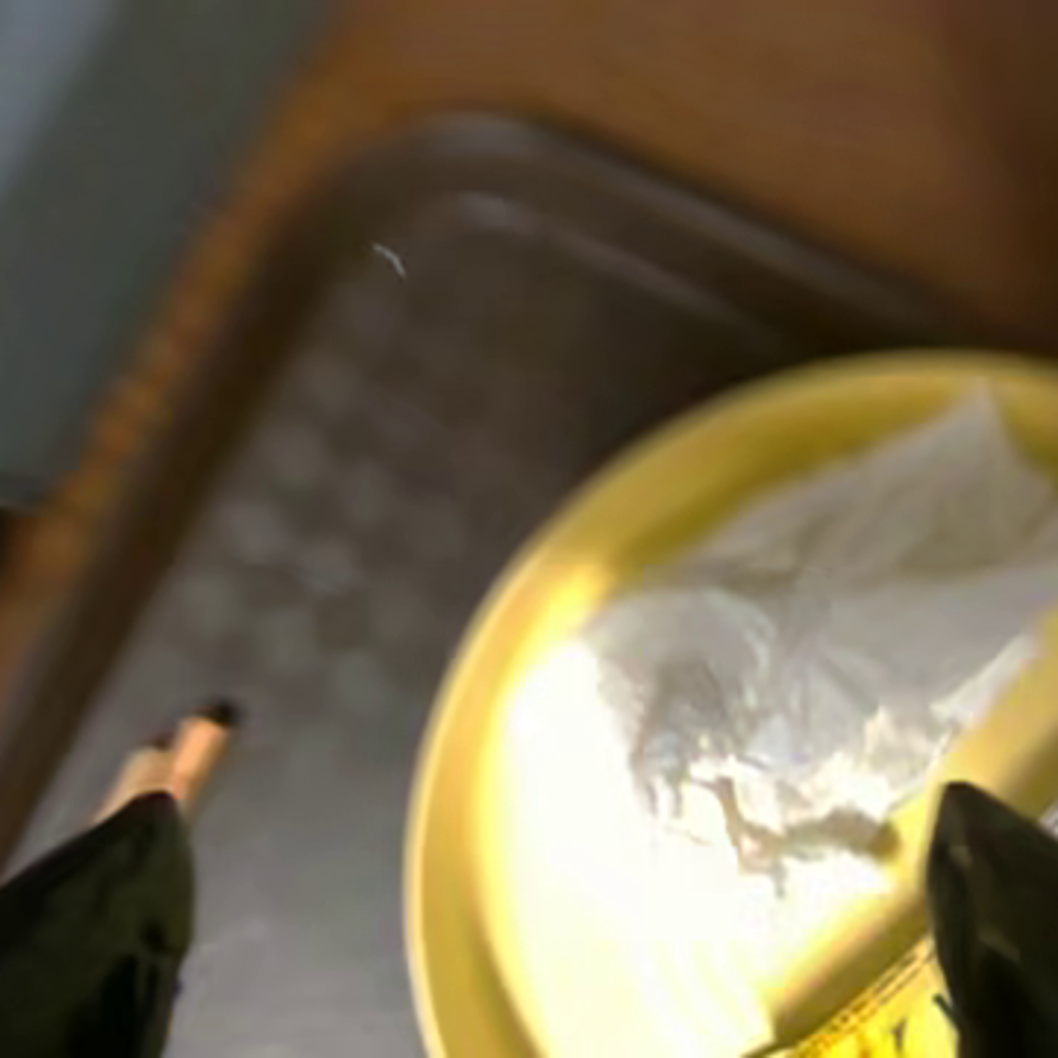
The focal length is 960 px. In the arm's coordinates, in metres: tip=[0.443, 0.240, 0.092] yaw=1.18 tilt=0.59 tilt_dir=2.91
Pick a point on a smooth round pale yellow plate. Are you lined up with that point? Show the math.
Smooth round pale yellow plate: at (827, 409)
Spot straight below the gripper: (587, 784)
Error right in the picture ≈ 0.044 m
Error up in the picture ≈ 0.068 m
Picture right, in the arm's axes = (cos(yaw), sin(yaw)) = (cos(1.18), sin(1.18)) = (0.381, 0.925)
Picture up, in the arm's axes = (-sin(yaw), cos(yaw)) = (-0.925, 0.381)
Move = error right × picture right + error up × picture up = 0.044 × (0.381, 0.925) + 0.068 × (-0.925, 0.381) = (-0.046, 0.067) m
New position = tip + move = (0.443, 0.240) + (-0.046, 0.067) = (0.397, 0.307) m
Distance to move = √((-0.046)² + 0.067²) = 0.081 m
Lined up (within 0.02 m)? 0.081 ≥ 0.02, so no
